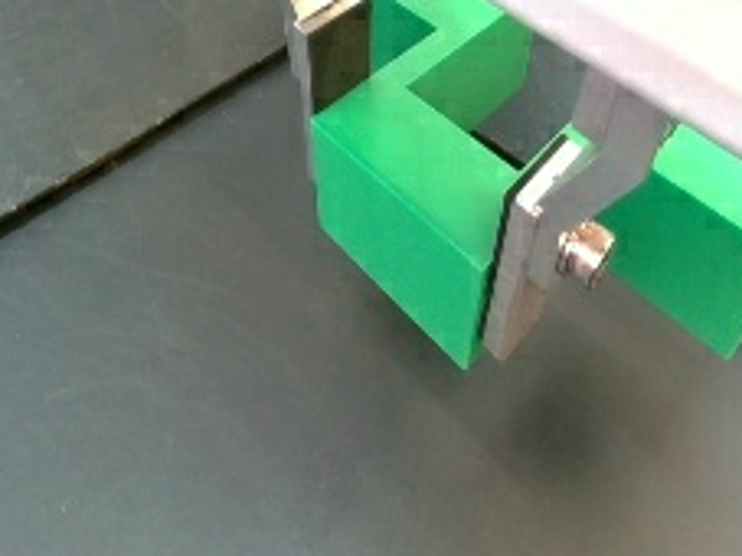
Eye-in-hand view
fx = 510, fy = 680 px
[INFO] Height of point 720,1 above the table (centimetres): 13.0
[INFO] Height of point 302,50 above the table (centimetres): 8.4
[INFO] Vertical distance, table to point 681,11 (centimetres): 12.9
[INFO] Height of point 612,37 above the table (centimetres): 12.4
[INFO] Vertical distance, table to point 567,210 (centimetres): 8.7
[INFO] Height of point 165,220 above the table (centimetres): 0.0
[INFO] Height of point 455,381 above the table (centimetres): 0.0
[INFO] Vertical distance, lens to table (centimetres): 15.6
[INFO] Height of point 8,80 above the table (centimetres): 3.7
